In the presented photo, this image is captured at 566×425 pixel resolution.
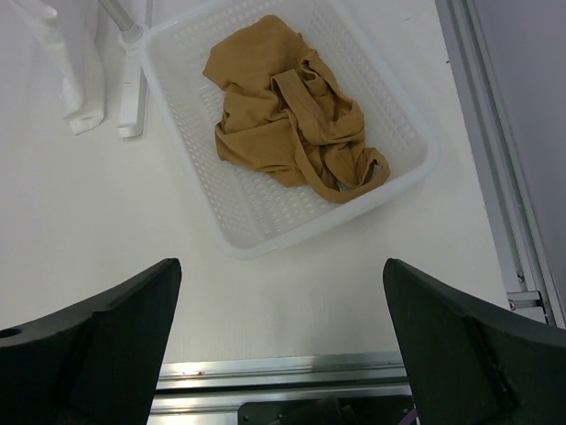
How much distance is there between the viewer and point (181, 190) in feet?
1.699

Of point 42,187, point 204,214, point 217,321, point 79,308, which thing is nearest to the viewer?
point 79,308

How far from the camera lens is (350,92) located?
1.616 ft

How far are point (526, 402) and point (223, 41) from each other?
21.04 inches

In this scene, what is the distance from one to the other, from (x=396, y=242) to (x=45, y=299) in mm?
483

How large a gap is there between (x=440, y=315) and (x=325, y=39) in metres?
0.489

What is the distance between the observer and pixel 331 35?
48.7cm

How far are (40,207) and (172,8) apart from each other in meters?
0.398

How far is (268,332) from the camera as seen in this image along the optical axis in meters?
0.445

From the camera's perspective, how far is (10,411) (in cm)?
6.0

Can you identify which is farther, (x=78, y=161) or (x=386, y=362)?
(x=78, y=161)

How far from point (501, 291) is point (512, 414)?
1.412 ft

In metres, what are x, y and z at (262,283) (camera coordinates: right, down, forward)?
(-0.027, 0.092, 0.464)

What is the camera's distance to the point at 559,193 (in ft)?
1.427

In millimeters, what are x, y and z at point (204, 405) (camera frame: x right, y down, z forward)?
(-95, 234, 427)

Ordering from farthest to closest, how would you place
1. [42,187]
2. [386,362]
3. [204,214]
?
[42,187] → [386,362] → [204,214]

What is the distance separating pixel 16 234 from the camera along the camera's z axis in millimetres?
527

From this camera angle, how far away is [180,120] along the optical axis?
1.478ft

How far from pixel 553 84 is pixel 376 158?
233 millimetres

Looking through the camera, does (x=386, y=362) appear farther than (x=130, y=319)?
Yes

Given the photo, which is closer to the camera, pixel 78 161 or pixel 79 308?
pixel 79 308

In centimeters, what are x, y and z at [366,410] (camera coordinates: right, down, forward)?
(9.4, 22.3, 39.6)

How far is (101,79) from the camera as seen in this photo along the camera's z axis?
0.561 m
